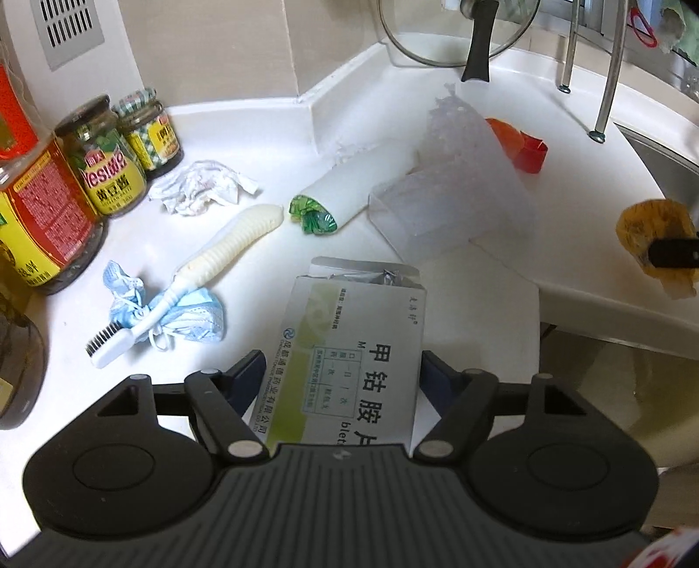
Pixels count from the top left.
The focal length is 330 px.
depth of the spot at pixel (420,205) = 21 centimeters
the spot at pixel (311,203) z distance from camera = 22 centimeters
the spot at pixel (311,330) ↔ the spot at pixel (420,205) distance = 12 centimeters
sensor-to-spot at pixel (498,299) distance = 19 centimeters
the spot at pixel (534,60) depth = 47 centimeters
range to the spot at pixel (555,406) = 8 centimeters
the spot at pixel (311,330) depth (from camera) = 15 centimeters
the spot at pixel (178,348) range from camera = 19 centimeters
